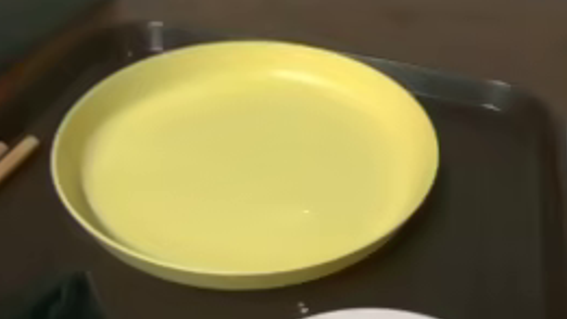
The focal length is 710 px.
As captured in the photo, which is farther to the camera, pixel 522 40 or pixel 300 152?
pixel 522 40

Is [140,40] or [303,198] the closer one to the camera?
[303,198]

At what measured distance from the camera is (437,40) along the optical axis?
49.7cm

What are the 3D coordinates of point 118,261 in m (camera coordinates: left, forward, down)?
(0.067, 0.327, 0.042)

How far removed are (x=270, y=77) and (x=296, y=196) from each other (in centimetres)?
9.9

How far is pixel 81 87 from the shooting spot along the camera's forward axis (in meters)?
0.43

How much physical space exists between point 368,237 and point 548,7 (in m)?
0.32

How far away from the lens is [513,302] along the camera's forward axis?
30.7cm

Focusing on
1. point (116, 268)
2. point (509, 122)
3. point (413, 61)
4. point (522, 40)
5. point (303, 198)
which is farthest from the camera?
point (522, 40)

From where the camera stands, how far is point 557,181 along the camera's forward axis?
36.7 centimetres

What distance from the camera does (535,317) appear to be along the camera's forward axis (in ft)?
0.98

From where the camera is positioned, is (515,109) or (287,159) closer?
(287,159)

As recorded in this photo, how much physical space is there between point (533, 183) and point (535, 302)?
0.276 ft

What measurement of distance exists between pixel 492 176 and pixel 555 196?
0.04 m

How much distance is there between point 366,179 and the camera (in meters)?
0.37

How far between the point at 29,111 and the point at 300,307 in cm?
19.5

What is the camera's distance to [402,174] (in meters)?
0.36

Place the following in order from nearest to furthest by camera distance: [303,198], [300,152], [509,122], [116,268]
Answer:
[116,268]
[303,198]
[300,152]
[509,122]

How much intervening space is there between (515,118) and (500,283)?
134mm

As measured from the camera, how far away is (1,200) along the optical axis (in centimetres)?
35.8

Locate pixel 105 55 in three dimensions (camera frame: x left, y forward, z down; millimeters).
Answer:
(106, 457, -65)

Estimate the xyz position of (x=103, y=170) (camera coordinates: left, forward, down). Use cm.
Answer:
(8.4, 36.9, 0.4)

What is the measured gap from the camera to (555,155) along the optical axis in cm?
38.3
